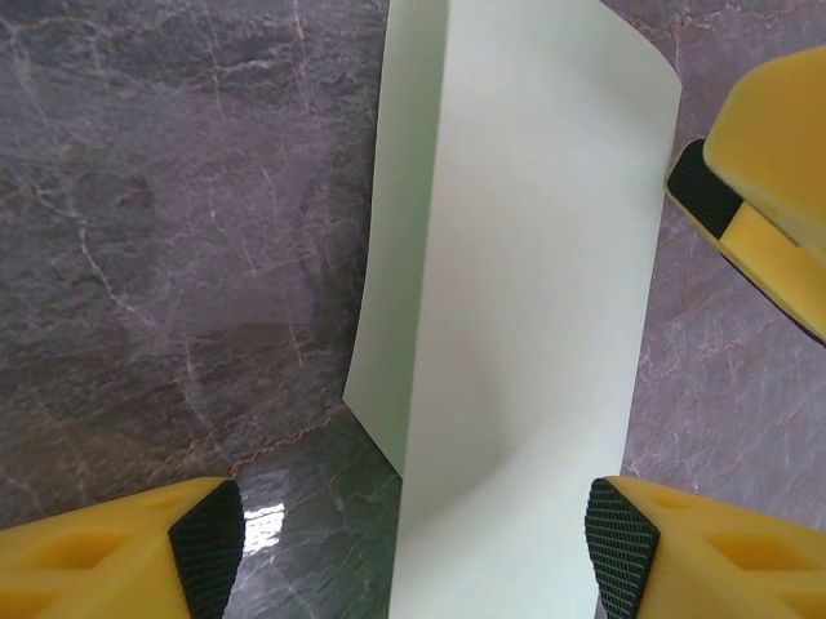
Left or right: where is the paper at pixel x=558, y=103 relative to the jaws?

right

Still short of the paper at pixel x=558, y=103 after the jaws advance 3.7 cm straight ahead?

yep

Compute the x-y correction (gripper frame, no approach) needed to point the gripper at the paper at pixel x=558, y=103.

3.3 cm right / 6.4 cm up

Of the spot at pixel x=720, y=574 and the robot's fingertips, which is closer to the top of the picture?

the robot's fingertips

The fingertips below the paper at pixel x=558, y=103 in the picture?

yep

